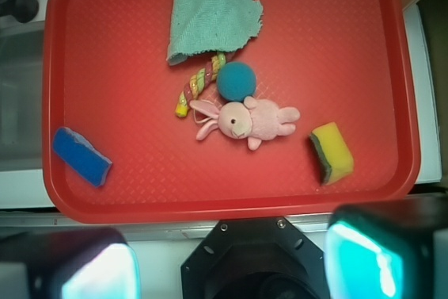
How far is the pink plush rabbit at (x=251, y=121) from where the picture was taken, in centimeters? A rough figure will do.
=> roughly 28 cm
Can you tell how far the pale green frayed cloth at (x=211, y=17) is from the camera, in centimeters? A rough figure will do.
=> roughly 27 cm
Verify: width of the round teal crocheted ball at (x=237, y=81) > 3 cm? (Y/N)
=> Y
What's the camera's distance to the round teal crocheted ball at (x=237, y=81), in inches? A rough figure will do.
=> roughly 11 in
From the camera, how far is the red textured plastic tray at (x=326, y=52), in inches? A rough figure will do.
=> roughly 12 in
